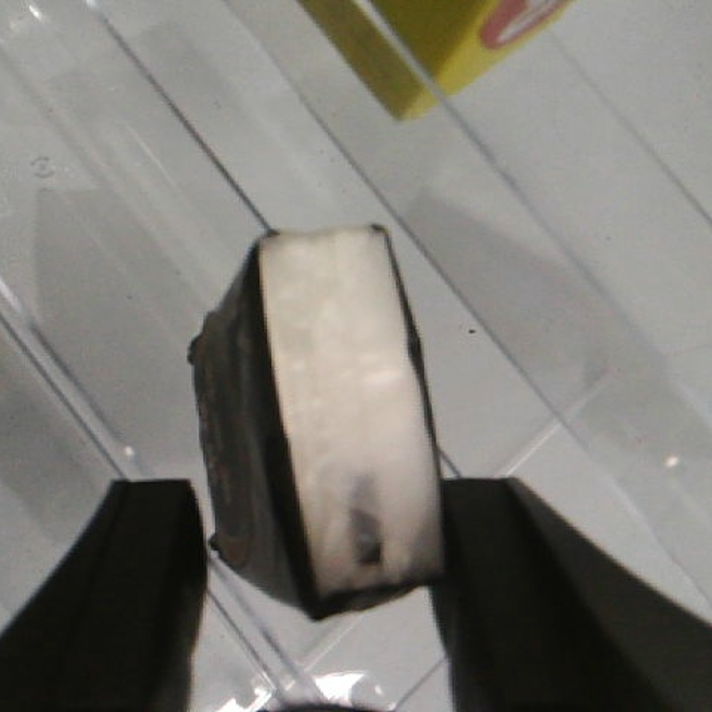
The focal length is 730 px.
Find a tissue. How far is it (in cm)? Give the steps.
Location: (334, 386)
Edge pixels: (291, 233), (339, 614)
Size in the image = √((339 − 291)² + (614 − 233)²) = 384 px
Physical size ≈ 5.4 cm
Depth = focal length × physical size / size in the image = 730 × 5.4 / 384 = 10.3 cm
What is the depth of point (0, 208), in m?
0.253
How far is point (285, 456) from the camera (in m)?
0.101
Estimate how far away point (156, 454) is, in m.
0.247
